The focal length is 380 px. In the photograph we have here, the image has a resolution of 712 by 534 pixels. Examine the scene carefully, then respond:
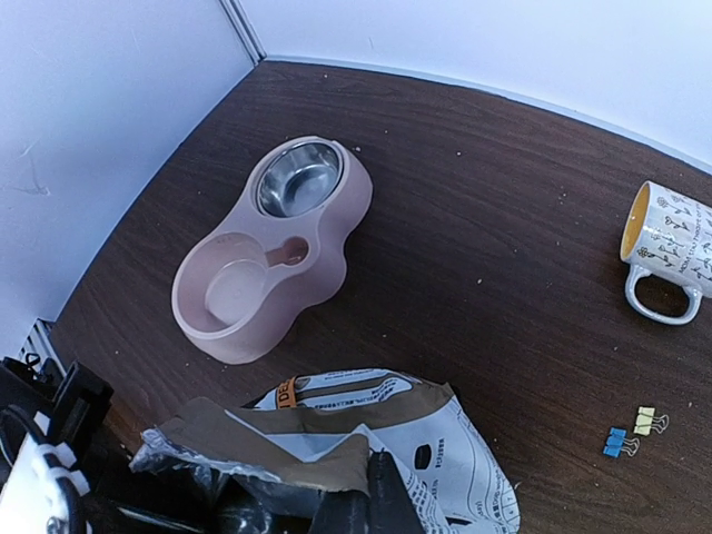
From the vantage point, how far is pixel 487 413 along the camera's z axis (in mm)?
317

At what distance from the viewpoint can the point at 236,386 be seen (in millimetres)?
390

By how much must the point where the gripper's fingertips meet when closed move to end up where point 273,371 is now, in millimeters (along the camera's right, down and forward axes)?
(-96, 60, 296)

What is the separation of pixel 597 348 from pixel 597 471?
119 millimetres

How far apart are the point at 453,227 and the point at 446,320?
10.9 cm

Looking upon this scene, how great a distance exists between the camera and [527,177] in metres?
0.419

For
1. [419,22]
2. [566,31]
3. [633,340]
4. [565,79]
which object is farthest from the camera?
[419,22]

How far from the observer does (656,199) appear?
0.894 feet

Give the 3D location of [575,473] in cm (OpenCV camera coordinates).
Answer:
(19.4, 18.9, 26.7)

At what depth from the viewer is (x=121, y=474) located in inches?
4.68

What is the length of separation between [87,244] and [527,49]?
2.639 ft

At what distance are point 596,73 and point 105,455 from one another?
598 mm

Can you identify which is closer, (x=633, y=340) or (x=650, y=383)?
(x=650, y=383)

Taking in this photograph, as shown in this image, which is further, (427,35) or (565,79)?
(427,35)

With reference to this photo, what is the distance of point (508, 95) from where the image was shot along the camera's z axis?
492mm

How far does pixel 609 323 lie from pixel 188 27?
832mm

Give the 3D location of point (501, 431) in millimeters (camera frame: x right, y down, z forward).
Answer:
(127, 152, 305)

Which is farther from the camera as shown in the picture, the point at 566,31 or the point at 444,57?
the point at 444,57

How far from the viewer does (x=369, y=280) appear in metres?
0.409

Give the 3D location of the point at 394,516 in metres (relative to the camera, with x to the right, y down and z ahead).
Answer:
(0.006, 0.048, 0.061)

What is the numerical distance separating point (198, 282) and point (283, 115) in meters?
0.320

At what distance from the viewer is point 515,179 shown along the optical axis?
0.422m

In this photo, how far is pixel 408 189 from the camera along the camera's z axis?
453mm

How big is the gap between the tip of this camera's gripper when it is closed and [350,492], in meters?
0.023

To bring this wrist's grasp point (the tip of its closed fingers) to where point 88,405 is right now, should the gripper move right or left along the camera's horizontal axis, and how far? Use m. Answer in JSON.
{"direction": "left", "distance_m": 0.114}

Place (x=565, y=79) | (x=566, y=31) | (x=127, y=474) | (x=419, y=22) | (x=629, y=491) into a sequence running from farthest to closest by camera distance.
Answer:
(x=419, y=22)
(x=565, y=79)
(x=566, y=31)
(x=629, y=491)
(x=127, y=474)

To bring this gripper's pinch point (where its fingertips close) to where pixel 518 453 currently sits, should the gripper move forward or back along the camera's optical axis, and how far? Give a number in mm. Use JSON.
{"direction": "forward", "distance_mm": 199}
